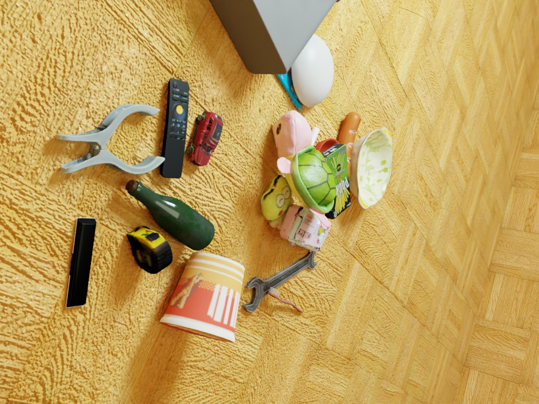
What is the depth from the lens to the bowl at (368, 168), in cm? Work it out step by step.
Edge pixels: (372, 131), (369, 207)
Physical size across the view ≈ 18.9 cm
Apparent size = √((372 - 369)² + (207 - 131)²) = 76 px
Focal length ≈ 520 px
Depth = focal length × physical size / apparent size = 520 × 18.9 / 76 = 129.3 cm
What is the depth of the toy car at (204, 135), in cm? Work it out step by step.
Edge pixels: (213, 112), (196, 165)
Physical size across the view ≈ 9.1 cm
Apparent size = √((213 - 196)² + (165 - 112)²) = 56 px
Depth = focal length × physical size / apparent size = 520 × 9.1 / 56 = 84.5 cm
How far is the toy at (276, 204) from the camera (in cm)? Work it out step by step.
Edge pixels: (285, 178), (266, 220)
Physical size across the view ≈ 9.2 cm
Apparent size = √((285 - 266)² + (220 - 178)²) = 46 px
Depth = focal length × physical size / apparent size = 520 × 9.2 / 46 = 104.0 cm
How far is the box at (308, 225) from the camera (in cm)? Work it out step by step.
Edge pixels: (283, 220), (326, 236)
Physical size across the view ≈ 9.7 cm
Apparent size = √((326 - 283)² + (236 - 220)²) = 46 px
Depth = focal length × physical size / apparent size = 520 × 9.7 / 46 = 109.7 cm
